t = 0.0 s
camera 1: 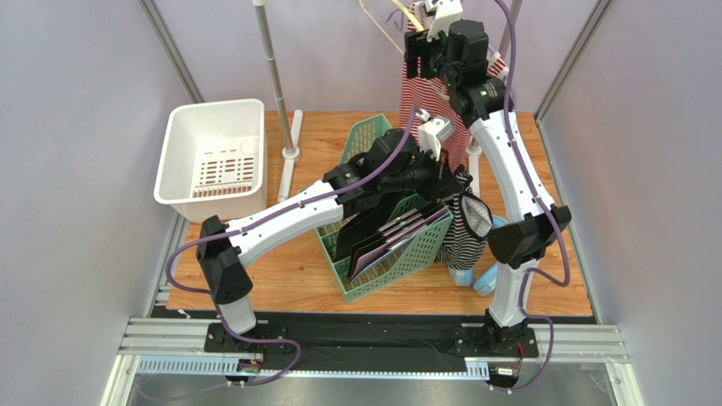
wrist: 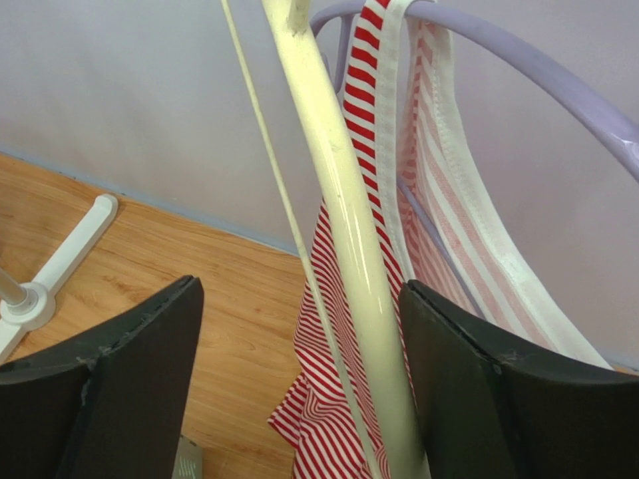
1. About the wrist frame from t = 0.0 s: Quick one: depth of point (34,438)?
About 6 cm
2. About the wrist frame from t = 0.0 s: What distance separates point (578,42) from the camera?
About 30 cm
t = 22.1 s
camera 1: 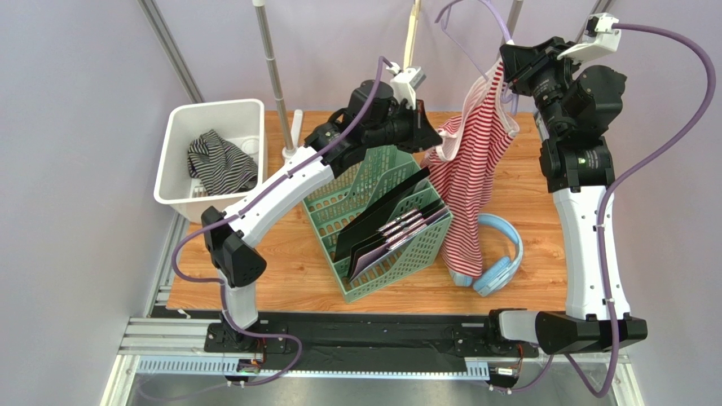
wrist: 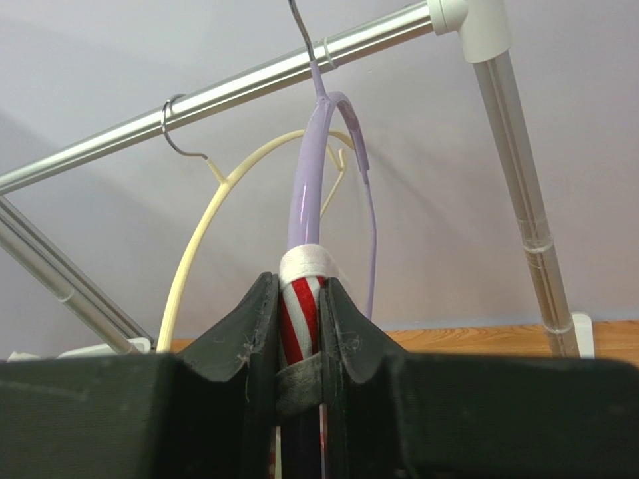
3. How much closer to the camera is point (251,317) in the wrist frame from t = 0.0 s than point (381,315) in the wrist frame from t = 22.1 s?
19 cm
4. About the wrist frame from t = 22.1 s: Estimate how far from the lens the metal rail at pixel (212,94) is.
About 30 cm
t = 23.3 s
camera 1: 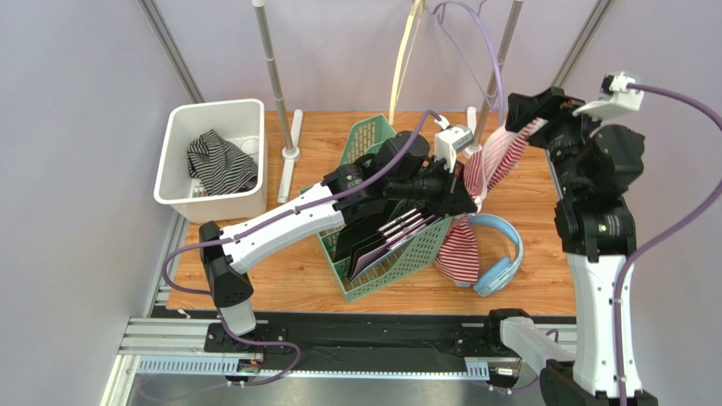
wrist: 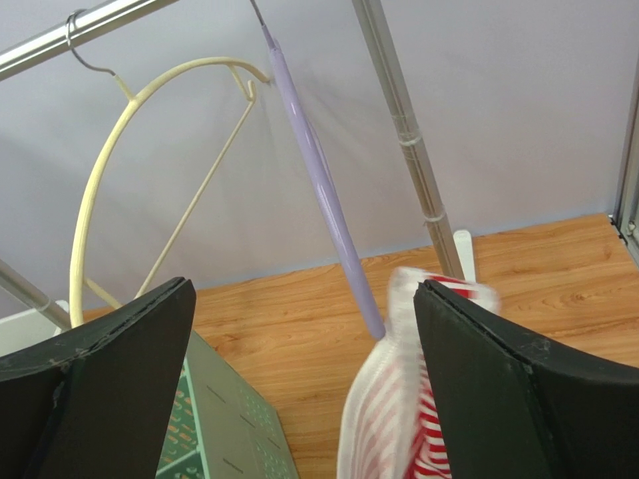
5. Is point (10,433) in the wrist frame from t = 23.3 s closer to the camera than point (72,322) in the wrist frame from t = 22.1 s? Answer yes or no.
Yes
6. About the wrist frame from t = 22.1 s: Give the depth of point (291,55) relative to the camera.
About 27 cm
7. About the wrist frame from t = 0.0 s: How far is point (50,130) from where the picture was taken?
About 59 cm
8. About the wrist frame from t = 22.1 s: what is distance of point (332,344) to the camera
About 9 cm
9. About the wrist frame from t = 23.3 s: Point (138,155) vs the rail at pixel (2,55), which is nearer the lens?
The rail at pixel (2,55)
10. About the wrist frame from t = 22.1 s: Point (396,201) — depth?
About 60 cm
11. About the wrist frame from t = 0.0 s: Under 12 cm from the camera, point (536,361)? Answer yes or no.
Yes
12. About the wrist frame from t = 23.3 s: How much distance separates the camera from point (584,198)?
About 70 cm
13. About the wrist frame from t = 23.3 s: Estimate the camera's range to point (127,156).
About 68 cm
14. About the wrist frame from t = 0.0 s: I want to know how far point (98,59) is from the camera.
About 45 cm
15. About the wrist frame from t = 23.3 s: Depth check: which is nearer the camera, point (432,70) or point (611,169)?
Point (432,70)
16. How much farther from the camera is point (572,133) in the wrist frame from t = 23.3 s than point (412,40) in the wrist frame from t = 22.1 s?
17 cm
